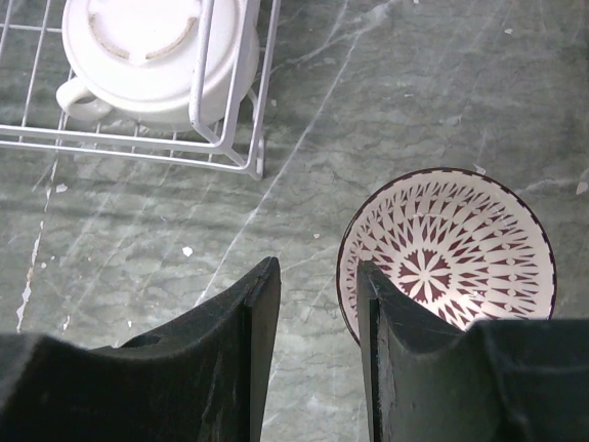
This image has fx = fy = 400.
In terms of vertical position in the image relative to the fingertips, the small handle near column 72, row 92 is further up.
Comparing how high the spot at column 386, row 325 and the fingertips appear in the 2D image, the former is lower.
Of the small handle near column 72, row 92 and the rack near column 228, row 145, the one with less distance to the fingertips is the rack.
